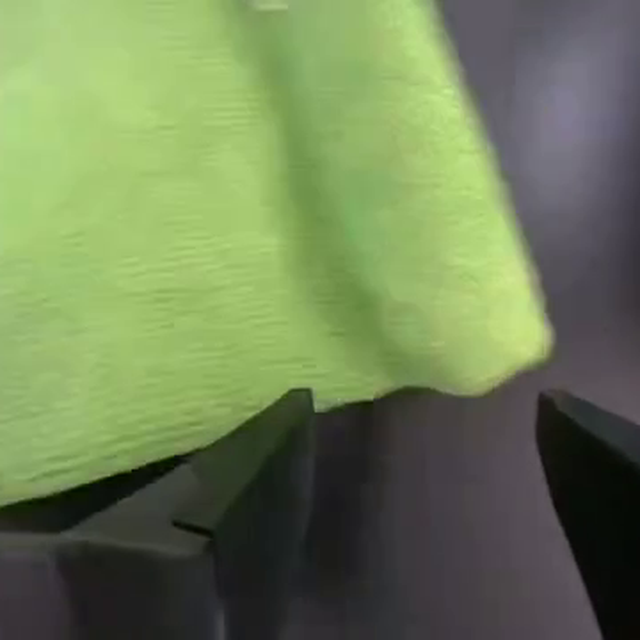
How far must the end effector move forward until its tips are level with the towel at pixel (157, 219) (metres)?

It's 0.029 meters.

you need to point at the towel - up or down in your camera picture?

Shift up, then it points at the towel.

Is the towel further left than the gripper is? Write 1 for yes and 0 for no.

1

